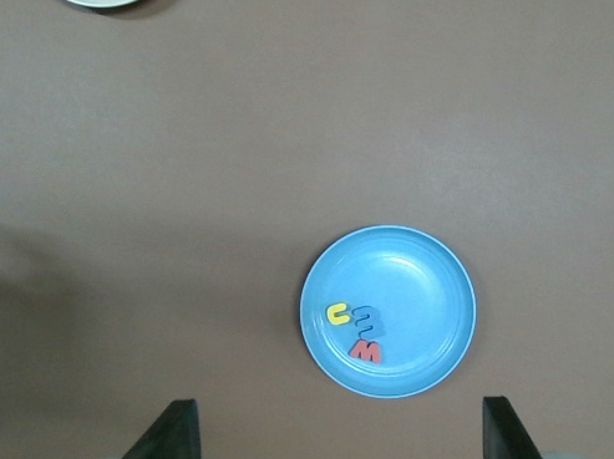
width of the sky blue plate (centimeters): 19.7
